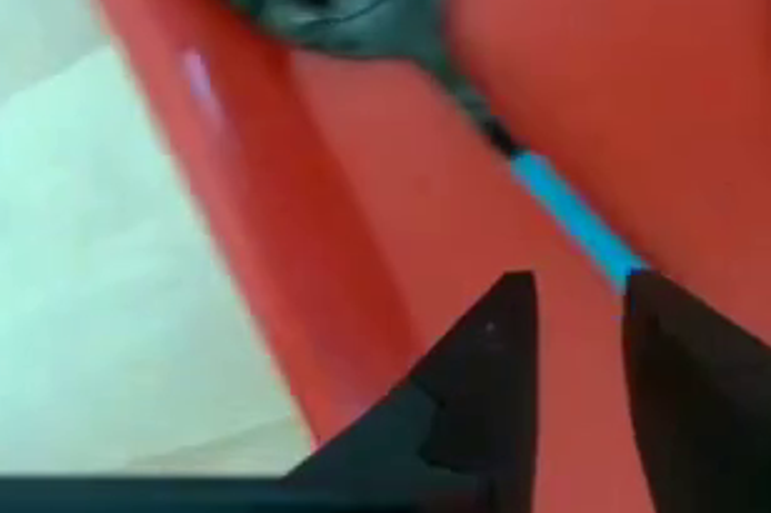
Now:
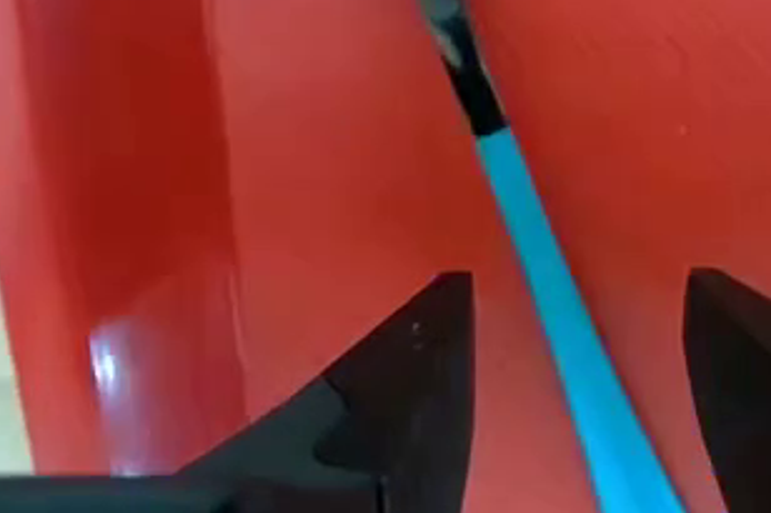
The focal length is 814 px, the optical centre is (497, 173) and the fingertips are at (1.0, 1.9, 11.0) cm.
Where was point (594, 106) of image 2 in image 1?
[591, 125]
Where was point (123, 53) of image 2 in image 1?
[286, 188]
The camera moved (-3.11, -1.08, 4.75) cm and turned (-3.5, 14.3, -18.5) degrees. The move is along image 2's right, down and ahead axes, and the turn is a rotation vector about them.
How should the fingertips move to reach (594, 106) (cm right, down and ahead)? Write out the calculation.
Same point in image 1: (591, 125)
Lens distortion: small
Without the rotation = (591, 125) rotated by (3.5, -14.3, 18.5) degrees = (409, 75)
Shift in x = 409 - 594 = -185 px
Pixels from centre = 409 - 497 = -88 px
Depth = (focal length × move right - pixels from centre × move ahead) / shift = (814 × (-3.11) - (-88) × 4.75) / (-185) = (-2531.54 - (-418)) / (-185) = -2113.54 / (-185) = 11.4 cm
Right of the camera = (x - centre x) × depth / focal length = (594 - 497) × 11.4 / 814 = 1.4 cm
Down from the camera = (y - centre y) × depth / focal length = (106 - 173) × 11.4 / 814 = -0.9 cm
Offset = (right, down, depth) - fingertips = (1.4, -0.9, 11.4) - (1.0, 1.9, 11.0) = (0.4, -2.8, 0.4) cm
If I closed now, would that point be between the fingertips? no
